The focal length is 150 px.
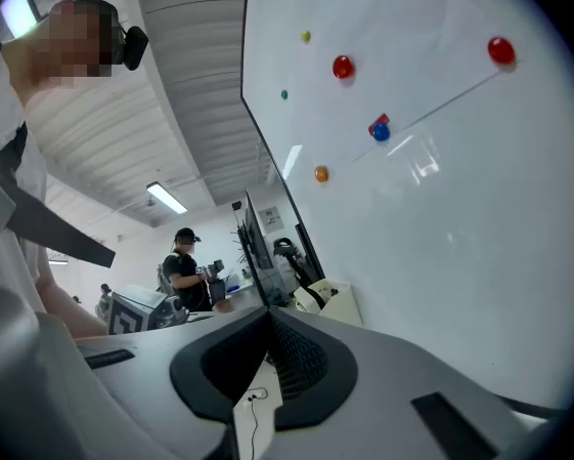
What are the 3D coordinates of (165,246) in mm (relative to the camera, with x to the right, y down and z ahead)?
(-2632, 369, 2751)

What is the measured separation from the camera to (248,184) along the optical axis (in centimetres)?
347.8

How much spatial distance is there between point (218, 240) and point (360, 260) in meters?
3.179

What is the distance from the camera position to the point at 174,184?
2.264 metres

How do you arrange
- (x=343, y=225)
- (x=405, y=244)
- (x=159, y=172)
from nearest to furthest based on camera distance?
(x=405, y=244), (x=343, y=225), (x=159, y=172)

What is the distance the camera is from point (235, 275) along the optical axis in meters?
2.877

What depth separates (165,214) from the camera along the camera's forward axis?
2850 mm

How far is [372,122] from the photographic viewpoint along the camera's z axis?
5.88 inches

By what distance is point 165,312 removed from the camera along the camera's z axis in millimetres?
158

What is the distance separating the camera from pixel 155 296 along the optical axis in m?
0.169

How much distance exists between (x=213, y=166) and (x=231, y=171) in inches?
15.94

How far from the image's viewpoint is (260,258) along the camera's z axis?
1439 mm

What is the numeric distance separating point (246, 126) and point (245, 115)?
0.204 m

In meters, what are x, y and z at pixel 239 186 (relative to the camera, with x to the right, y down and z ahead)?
(-1.083, -1.005, 3.395)

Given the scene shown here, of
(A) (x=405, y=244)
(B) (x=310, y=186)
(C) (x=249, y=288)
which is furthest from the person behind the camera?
(C) (x=249, y=288)

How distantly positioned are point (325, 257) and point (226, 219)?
10.364 feet

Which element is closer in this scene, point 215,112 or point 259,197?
point 215,112

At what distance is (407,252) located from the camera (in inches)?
6.80

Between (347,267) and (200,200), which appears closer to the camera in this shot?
(347,267)

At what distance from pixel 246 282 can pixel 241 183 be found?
2139 millimetres

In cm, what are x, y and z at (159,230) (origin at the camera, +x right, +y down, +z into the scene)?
(-288.0, 0.8, 281.1)

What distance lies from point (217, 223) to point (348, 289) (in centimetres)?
327.6

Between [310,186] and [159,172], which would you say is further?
[159,172]
